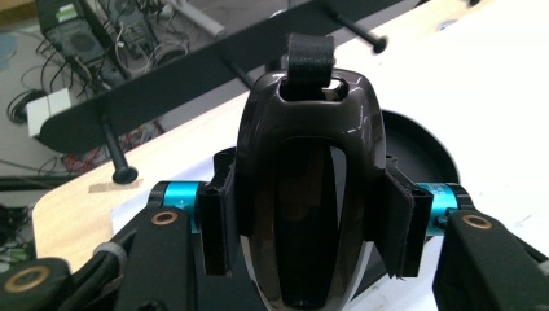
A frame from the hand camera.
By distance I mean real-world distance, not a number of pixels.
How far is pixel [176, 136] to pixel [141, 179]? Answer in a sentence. The vector from pixel [176, 136] to pixel [141, 179] has a length of 7.1 cm.
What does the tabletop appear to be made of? It looks like pale wood.
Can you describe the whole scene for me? Two black gripper fingers with blue parts hold a shiny, dark, rounded object in the middle of the view. Beneath it are a round black item and a light wooden tabletop with a white surface on it, while a long black bar with pegs runs across the upper left. Beyond the table's edge, cables and equipment are scattered on a grey floor.
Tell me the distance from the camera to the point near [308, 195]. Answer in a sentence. Along the camera's viewing axis, the point near [308, 195] is 8.3 cm out.
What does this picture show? A two-fingered robot gripper is holding a glossy dark brown object with a black strap loop at its top, above a pale wooden table.
